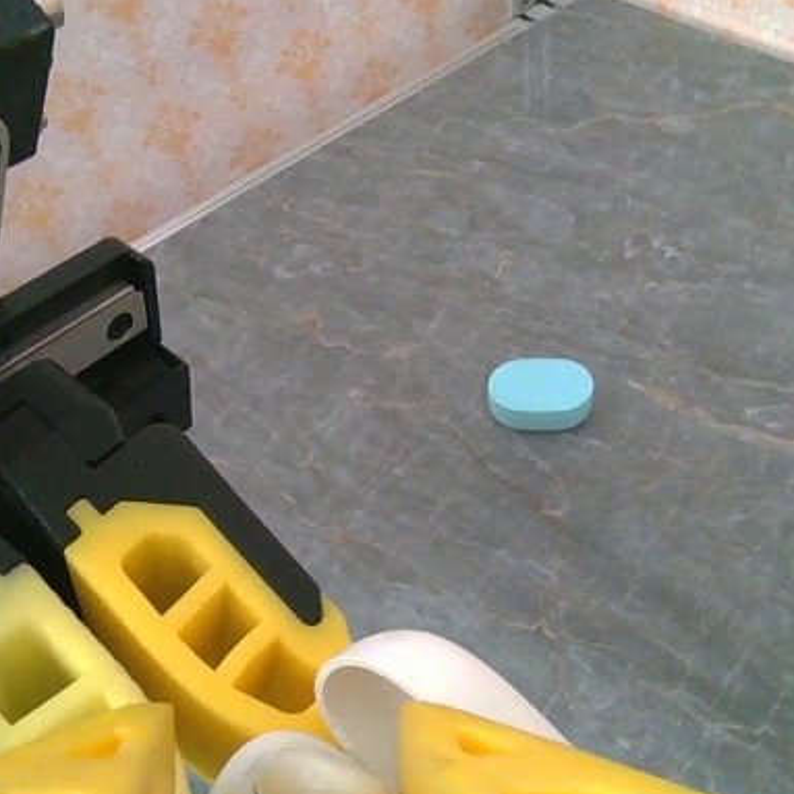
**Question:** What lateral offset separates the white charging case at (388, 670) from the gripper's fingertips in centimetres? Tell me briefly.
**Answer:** Best guess: 1.2 cm right.

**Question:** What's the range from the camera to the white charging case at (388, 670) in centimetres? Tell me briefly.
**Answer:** Roughly 9.7 cm.

